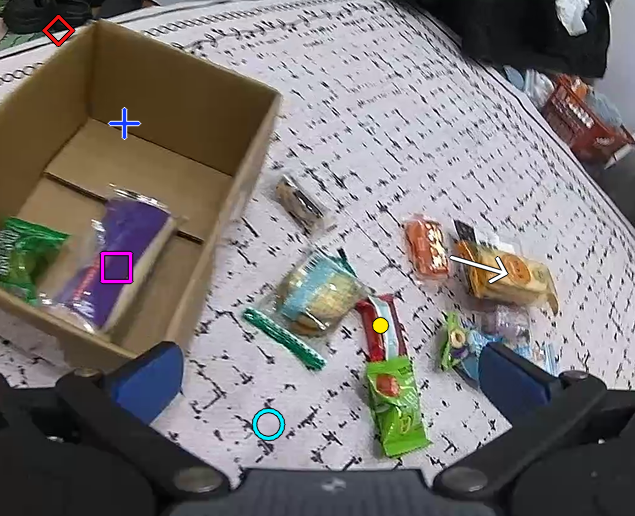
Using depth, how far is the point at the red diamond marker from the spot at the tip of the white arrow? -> 112.2 cm
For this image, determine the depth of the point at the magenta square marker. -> 23.0 cm
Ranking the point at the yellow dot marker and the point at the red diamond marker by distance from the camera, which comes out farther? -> the point at the red diamond marker
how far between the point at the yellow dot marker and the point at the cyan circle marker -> 10.0 cm
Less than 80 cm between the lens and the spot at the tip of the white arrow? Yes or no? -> yes
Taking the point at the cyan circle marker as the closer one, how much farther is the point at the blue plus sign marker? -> 6.0 cm
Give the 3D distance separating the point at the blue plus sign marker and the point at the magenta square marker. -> 14.3 cm
